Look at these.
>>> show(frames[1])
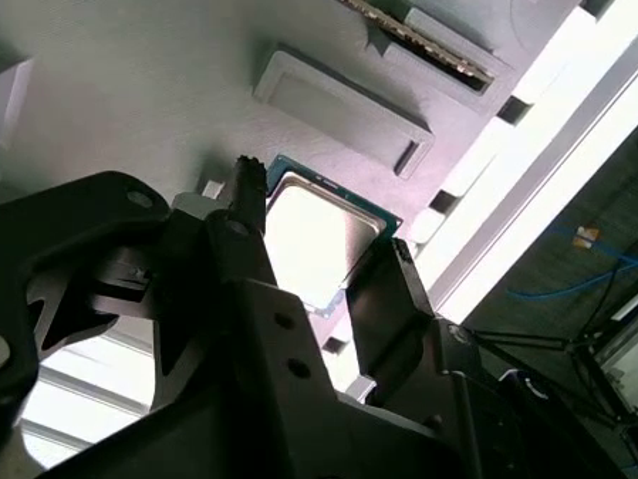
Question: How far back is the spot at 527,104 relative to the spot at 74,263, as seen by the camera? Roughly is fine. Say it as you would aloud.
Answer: One hundred nine millimetres

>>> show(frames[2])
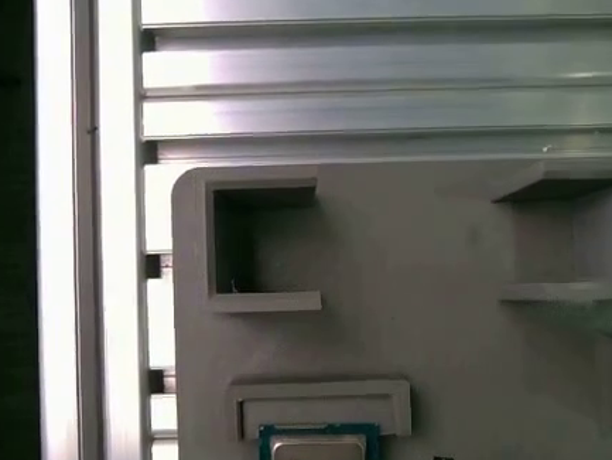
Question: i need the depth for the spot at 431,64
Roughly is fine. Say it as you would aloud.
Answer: Two hundred three millimetres

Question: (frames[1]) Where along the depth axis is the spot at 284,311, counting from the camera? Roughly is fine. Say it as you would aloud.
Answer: Ninety-one millimetres

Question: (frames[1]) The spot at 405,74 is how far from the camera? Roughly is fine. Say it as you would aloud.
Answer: One hundred eighty-four millimetres

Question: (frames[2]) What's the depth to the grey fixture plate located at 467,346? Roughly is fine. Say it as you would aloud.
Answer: One hundred eighty-six millimetres

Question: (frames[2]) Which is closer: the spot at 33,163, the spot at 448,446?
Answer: The spot at 448,446

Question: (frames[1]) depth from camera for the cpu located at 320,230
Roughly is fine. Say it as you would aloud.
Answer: One hundred forty-eight millimetres

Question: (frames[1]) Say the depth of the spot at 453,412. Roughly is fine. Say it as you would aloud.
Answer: Ninety-three millimetres

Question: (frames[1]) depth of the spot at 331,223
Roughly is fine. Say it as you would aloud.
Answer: One hundred forty-seven millimetres

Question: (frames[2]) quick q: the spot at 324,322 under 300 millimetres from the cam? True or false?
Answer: True

